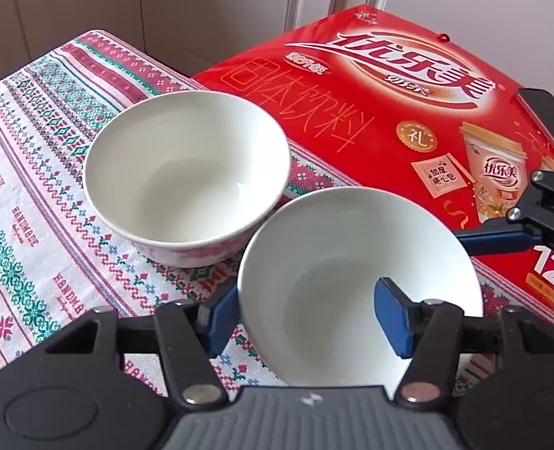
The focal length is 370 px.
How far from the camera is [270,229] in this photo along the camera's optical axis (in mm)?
163

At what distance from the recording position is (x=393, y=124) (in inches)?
12.20

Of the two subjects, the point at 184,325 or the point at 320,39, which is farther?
the point at 320,39

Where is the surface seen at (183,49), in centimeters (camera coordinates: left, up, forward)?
(27.3, 48.7, 94.4)

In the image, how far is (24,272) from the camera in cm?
19.2

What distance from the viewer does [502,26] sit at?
17.35 inches

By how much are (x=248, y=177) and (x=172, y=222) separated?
0.054 meters

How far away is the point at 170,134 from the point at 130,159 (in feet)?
0.099

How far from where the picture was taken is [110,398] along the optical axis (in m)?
0.058

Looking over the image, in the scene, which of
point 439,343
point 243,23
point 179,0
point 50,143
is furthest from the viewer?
point 179,0

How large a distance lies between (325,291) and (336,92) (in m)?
0.216

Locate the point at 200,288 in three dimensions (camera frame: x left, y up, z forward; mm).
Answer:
(42, -35, 199)

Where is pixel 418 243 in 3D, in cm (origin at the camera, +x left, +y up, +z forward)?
(-6.9, -1.0, 17.3)

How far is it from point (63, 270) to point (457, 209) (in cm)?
28.0

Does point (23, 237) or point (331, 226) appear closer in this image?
point (331, 226)

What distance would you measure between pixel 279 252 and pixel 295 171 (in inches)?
3.84

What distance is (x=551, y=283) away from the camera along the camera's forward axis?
0.766 feet

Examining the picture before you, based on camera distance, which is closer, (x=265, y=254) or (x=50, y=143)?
(x=265, y=254)

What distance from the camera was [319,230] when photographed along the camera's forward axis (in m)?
0.179

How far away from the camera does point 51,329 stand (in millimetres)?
175

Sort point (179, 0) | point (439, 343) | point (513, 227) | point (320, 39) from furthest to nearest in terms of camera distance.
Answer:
point (179, 0) → point (320, 39) → point (513, 227) → point (439, 343)

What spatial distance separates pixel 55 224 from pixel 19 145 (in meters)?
0.099

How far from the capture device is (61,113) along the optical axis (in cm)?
27.4
